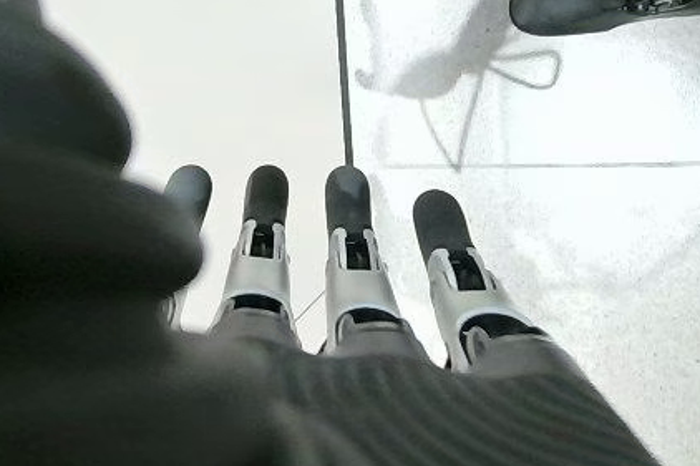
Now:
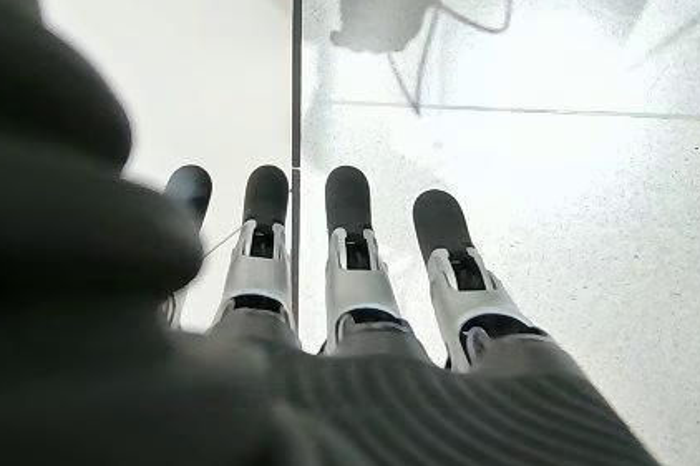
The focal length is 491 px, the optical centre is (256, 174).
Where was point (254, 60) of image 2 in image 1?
[303, 131]
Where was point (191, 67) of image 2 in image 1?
[240, 144]
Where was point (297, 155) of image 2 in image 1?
hidden
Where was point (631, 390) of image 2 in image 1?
out of view
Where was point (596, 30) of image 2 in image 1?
[672, 75]
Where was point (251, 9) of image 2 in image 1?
[297, 81]
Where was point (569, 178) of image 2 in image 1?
[663, 237]
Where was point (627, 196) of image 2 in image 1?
out of view
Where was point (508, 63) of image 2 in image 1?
[576, 116]
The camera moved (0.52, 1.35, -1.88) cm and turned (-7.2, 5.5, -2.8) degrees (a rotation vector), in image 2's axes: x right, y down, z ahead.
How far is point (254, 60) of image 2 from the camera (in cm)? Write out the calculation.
Match in image 1: (303, 131)
Lens distortion: small
Without the rotation = (303, 131) rotated by (7.2, -5.5, 2.8) degrees = (260, 69)
Disparity in y = 69 - 60 = 9 px, too small to triangulate
Depth by eye ≈ 47.7 cm
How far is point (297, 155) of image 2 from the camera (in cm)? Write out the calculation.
Match in image 1: hidden, so can't triangulate
Depth by eye ≈ 63.3 cm
